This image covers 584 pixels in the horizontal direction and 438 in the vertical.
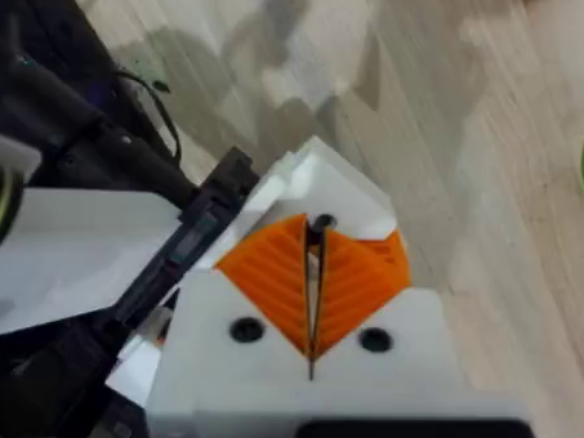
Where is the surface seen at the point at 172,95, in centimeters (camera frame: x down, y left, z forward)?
(-10.0, 9.7, 38.3)

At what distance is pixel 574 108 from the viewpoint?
1.089ft

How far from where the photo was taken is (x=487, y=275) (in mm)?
401

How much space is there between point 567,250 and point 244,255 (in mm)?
327

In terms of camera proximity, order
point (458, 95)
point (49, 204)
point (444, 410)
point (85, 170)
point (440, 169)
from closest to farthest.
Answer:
point (444, 410) < point (49, 204) < point (85, 170) < point (458, 95) < point (440, 169)

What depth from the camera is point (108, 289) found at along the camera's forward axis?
19.9 centimetres

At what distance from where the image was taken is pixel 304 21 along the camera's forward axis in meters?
0.34

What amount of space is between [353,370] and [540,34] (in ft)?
0.99

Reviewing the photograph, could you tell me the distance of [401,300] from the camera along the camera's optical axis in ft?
0.44

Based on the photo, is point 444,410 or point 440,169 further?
point 440,169

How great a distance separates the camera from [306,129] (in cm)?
37.5

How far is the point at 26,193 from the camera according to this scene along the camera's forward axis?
146 mm

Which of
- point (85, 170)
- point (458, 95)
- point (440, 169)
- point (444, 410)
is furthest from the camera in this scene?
point (440, 169)

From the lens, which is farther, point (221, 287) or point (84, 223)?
point (84, 223)

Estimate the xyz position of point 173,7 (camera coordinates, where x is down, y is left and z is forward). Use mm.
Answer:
(-159, 89, 352)

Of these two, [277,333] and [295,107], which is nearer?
[277,333]

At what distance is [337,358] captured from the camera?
0.375 ft

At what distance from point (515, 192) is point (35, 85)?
0.33 metres

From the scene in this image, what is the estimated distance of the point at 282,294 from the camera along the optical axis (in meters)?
0.14

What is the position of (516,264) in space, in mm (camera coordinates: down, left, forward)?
(38, -187, 392)

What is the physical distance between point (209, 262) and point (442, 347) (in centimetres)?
12.0

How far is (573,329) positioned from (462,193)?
163 millimetres

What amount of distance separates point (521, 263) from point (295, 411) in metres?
0.35
